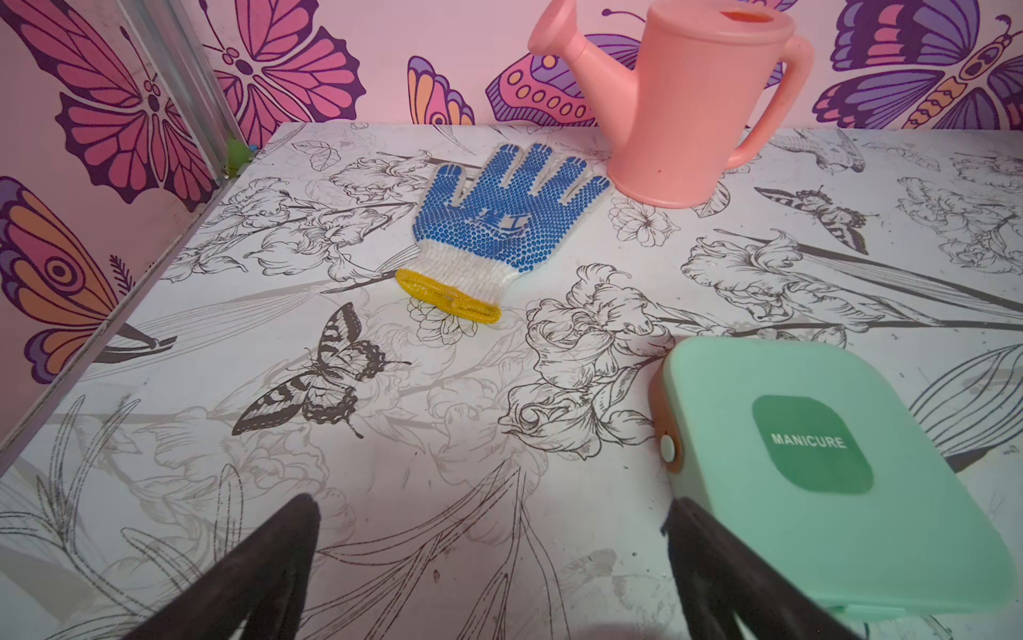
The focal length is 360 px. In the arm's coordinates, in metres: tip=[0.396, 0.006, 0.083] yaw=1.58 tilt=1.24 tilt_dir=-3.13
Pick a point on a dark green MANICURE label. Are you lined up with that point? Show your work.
Dark green MANICURE label: pixel (815, 452)
Going straight down, the gripper lands at: (491, 576)
Error right in the image ≈ 0.137 m
Error up in the image ≈ 0.037 m
Image right, in the arm's axes = (cos(yaw), sin(yaw)) = (cos(1.58), sin(1.58)) = (-0.009, 1.000)
Image up, in the arm's axes = (-sin(yaw), cos(yaw)) = (-1.000, -0.009)
Move = error right × image right + error up × image up = 0.137 × (-0.009, 1.000) + 0.037 × (-1.000, -0.009) = (-0.038, 0.137) m
Goal = tip + move = (0.396, 0.006) + (-0.038, 0.137) = (0.358, 0.143) m
Distance to move = √((-0.038)² + 0.137²) = 0.142 m
Lined up (within 0.02 m)? 0.142 ≥ 0.02, so no
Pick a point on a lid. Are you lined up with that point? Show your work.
Lid: pixel (829, 481)
Going straight down, the gripper lands at: (491, 576)
Error right in the image ≈ 0.136 m
Error up in the image ≈ 0.026 m
Image right, in the arm's axes = (cos(yaw), sin(yaw)) = (cos(1.58), sin(1.58)) = (-0.009, 1.000)
Image up, in the arm's axes = (-sin(yaw), cos(yaw)) = (-1.000, -0.009)
Move = error right × image right + error up × image up = 0.136 × (-0.009, 1.000) + 0.026 × (-1.000, -0.009) = (-0.027, 0.136) m
Goal = tip + move = (0.396, 0.006) + (-0.027, 0.136) = (0.369, 0.142) m
Distance to move = √((-0.027)² + 0.136²) = 0.139 m
Lined up (within 0.02 m)? 0.139 ≥ 0.02, so no
